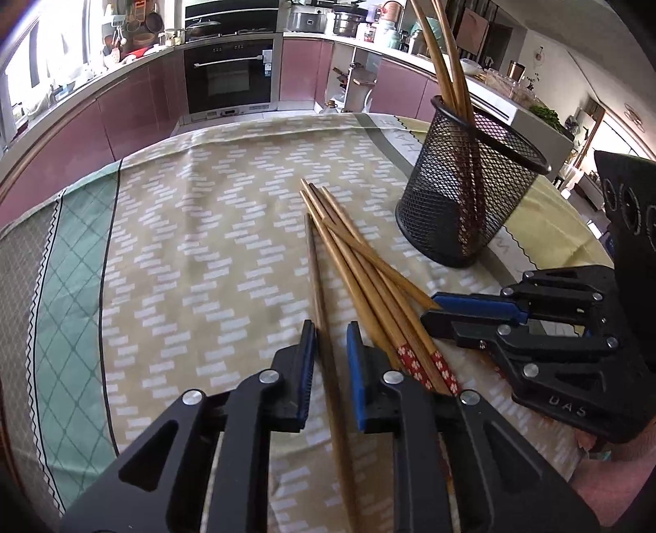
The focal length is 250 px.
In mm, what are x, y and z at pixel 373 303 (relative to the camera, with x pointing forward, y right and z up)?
(139, 25, -21)

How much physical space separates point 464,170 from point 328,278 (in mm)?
102

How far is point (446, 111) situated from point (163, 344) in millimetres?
197

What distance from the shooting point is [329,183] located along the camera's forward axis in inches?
8.03

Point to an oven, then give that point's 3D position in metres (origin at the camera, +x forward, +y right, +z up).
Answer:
(230, 74), at (1.541, -0.831, 1.606)

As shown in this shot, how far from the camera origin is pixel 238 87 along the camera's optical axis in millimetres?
1678

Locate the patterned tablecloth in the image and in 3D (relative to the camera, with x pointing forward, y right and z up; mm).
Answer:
(197, 230), at (157, -91, 25)

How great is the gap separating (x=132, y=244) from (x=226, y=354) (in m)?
0.11

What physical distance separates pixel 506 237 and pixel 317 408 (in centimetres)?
22.4

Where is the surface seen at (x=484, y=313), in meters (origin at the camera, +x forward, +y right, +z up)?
(0.112, 0.080, -0.025)

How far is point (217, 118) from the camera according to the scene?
1824 mm

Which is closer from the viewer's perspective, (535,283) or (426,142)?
(535,283)

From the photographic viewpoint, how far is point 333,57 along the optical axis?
1.47m

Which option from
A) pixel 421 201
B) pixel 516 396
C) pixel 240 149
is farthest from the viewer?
pixel 240 149

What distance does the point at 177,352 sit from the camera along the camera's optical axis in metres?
0.11

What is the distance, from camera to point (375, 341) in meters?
0.13

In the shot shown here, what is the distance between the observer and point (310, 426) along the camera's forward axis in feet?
0.33

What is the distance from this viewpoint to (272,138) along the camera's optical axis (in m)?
0.23

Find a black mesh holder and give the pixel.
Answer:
(468, 185)

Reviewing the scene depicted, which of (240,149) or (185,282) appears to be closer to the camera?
(185,282)
